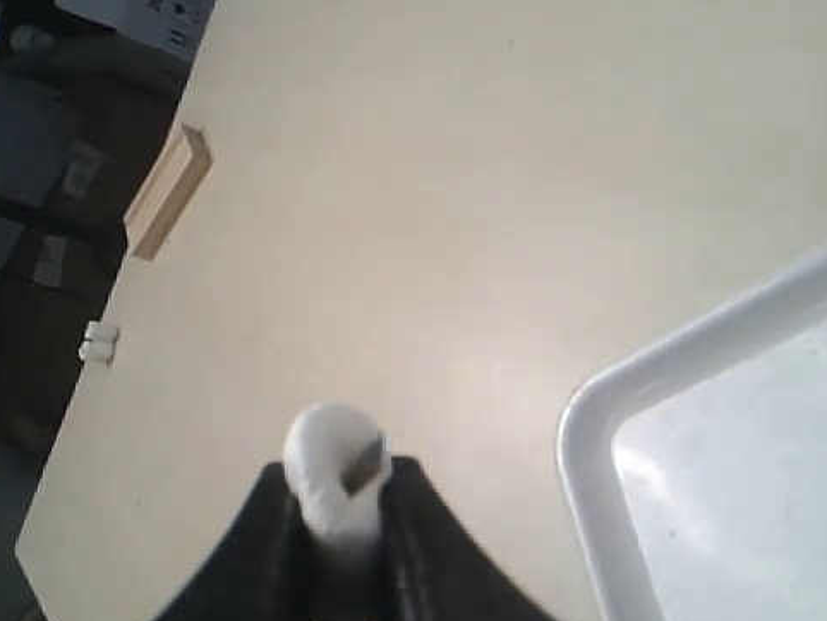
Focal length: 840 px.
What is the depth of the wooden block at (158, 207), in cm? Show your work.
True size ≈ 12.1 cm
Opposite edges: (133, 255), (199, 132)
Size in the image = sqrt((199 - 133)^2 + (255 - 132)^2) = 140 px
Depth = focal length * true size / size in the image = 840 * 12.1 / 140 = 72.6 cm
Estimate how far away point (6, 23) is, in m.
1.815
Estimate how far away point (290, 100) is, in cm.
61.1
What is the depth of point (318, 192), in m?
0.546
